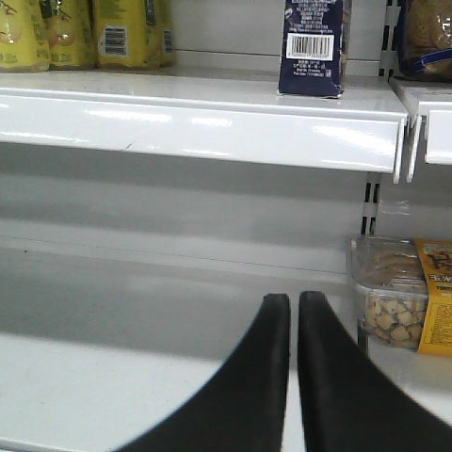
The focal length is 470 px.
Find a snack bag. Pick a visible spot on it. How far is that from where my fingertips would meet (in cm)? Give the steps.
Where the fingertips would meet: at (292, 326), depth: about 12.0 cm
Snack bag: at (127, 30), depth: about 48.5 cm
Forward = object depth - fingertip depth = 48.5 - 12.0 = 36.5 cm
Right of the fingertips: about -16.9 cm
Down from the fingertips: about -21.4 cm
Total distance = sqrt(forward^2 + right^2 + down^2) = sqrt(36.5^2 + (-16.9)^2 + (-21.4)^2) = 45.6 cm
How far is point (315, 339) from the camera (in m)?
0.092
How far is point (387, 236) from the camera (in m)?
0.644
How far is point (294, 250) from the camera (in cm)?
68.0
